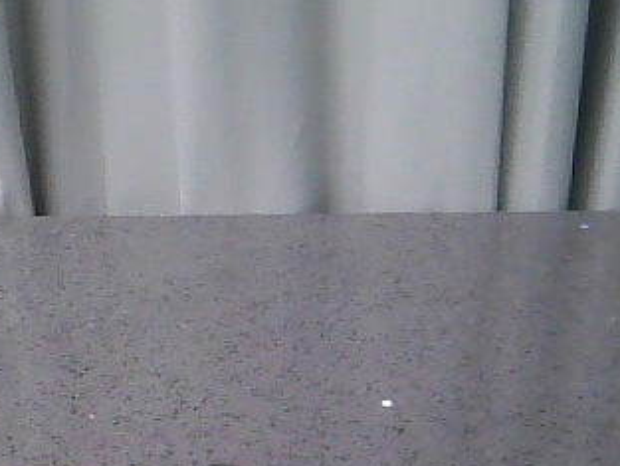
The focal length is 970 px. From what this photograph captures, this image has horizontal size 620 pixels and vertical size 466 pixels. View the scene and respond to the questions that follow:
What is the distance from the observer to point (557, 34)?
26.80 inches

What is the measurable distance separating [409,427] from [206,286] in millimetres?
186

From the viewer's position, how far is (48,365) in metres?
0.532

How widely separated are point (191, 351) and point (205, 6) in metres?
0.248

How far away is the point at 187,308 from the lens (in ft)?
1.949

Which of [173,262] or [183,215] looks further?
[183,215]

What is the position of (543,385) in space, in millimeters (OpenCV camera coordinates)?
(122, 81, 526)

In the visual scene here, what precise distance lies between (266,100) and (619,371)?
0.302 m

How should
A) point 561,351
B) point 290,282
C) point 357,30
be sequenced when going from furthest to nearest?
point 357,30 > point 290,282 > point 561,351

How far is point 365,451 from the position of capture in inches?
18.55

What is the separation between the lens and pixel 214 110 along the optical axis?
69.4 cm

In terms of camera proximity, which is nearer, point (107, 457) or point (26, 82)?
point (107, 457)

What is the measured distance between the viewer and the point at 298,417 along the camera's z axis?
0.494 meters

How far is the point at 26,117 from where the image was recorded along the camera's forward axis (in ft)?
2.310

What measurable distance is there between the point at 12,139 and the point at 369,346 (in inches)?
12.27

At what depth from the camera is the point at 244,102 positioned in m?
0.695

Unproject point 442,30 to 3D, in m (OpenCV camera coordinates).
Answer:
(0.088, -0.135, 0.676)

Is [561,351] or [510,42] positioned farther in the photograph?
[510,42]

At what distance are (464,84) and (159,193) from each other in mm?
235

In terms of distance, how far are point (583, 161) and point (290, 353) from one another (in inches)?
12.13

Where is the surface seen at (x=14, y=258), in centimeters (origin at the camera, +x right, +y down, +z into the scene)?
(-20.3, 1.7, 65.2)

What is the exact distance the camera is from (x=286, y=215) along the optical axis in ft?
2.379

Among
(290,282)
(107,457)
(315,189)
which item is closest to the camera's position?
(107,457)
